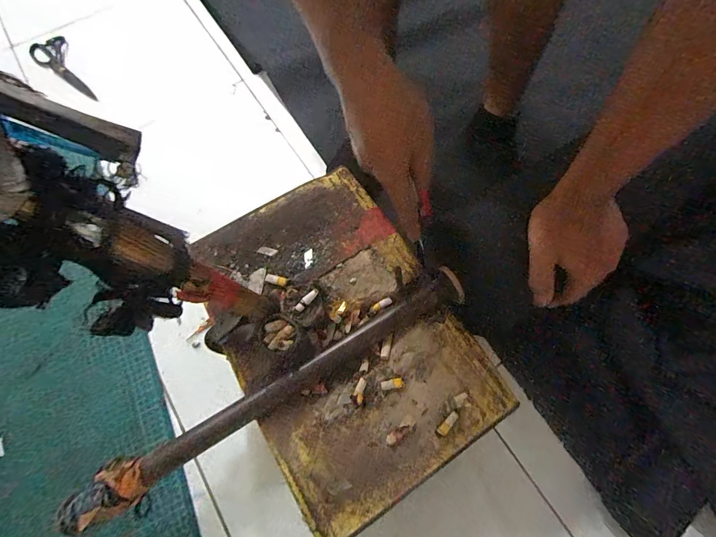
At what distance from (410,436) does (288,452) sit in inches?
4.63

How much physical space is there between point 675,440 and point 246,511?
0.623m

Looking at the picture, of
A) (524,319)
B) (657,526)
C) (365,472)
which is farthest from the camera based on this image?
(524,319)

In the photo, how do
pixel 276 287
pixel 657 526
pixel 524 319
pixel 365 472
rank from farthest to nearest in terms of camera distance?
pixel 524 319 > pixel 657 526 > pixel 276 287 > pixel 365 472

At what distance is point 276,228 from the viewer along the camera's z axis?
17.27 inches

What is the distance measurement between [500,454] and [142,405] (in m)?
0.548

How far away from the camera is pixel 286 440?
36.7cm

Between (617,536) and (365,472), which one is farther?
(617,536)

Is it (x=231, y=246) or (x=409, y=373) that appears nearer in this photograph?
(x=409, y=373)

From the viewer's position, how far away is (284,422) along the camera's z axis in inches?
14.57

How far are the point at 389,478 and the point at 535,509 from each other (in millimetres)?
320

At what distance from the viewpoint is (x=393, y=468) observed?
35.2 centimetres

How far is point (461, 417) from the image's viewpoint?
36.2cm

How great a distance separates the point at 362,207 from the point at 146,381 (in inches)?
17.87

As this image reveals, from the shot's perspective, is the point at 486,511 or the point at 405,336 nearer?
the point at 405,336

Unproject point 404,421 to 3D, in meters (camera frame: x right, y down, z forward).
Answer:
(0.046, 0.150, 0.365)

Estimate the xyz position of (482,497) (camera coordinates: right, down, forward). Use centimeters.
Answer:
(18.1, 33.0, 53.4)

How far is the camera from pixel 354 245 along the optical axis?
42.9 cm

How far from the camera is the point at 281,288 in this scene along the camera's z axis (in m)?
0.403

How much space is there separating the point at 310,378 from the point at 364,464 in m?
0.096

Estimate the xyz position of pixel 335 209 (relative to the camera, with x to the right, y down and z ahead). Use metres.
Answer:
(-0.027, -0.073, 0.446)

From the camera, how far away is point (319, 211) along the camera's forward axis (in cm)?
44.5

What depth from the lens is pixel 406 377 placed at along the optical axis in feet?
1.239
